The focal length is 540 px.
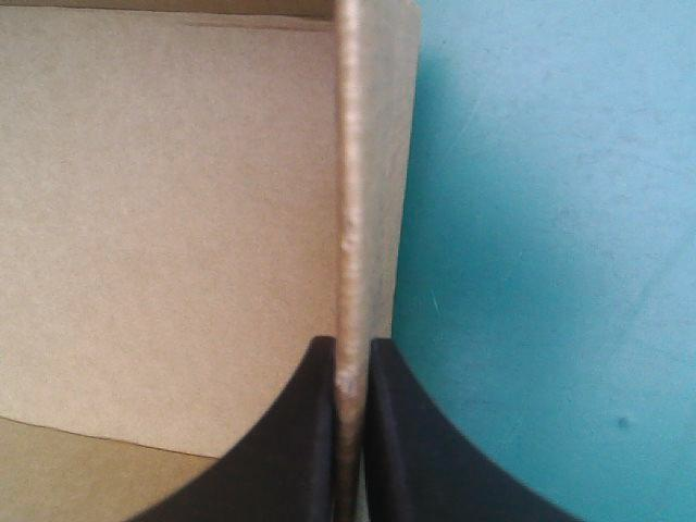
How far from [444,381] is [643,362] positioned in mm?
67

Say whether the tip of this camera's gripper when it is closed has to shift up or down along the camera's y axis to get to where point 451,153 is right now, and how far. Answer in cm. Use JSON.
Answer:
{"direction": "up", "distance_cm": 6.1}

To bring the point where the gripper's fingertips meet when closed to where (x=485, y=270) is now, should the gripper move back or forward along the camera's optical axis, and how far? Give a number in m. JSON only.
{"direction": "forward", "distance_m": 0.070}

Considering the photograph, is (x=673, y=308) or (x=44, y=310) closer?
(x=673, y=308)

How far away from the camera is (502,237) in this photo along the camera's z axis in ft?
0.62

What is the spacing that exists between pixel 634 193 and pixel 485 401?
89 mm

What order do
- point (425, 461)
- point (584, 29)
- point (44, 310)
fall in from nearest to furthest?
1. point (425, 461)
2. point (584, 29)
3. point (44, 310)

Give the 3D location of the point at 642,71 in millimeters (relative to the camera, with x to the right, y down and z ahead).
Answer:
(93, -52, 171)

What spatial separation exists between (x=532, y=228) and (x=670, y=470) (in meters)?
0.09

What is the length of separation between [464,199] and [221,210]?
89 mm

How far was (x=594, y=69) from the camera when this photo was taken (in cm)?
17.5

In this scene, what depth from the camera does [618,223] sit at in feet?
0.59

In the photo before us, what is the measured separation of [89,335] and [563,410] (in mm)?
190

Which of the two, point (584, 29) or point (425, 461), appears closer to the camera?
point (425, 461)

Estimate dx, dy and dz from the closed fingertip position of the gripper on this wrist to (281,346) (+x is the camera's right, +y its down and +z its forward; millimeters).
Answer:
(-27, 10, 84)

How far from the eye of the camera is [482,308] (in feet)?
0.64

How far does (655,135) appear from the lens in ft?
0.57

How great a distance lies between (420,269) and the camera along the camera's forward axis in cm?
19.9

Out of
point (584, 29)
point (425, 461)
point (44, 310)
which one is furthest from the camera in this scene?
point (44, 310)

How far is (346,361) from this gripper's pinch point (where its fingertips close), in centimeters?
2.7

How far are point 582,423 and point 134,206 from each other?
18.3 centimetres

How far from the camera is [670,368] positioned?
0.18 m

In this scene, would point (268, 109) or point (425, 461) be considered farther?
point (268, 109)

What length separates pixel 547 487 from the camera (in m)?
0.20

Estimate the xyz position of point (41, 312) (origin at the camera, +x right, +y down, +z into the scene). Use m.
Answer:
(-0.130, 0.033, 0.230)

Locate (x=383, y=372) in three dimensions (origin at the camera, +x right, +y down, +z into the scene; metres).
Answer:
(0.007, 0.026, 0.100)

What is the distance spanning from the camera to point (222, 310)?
211 mm
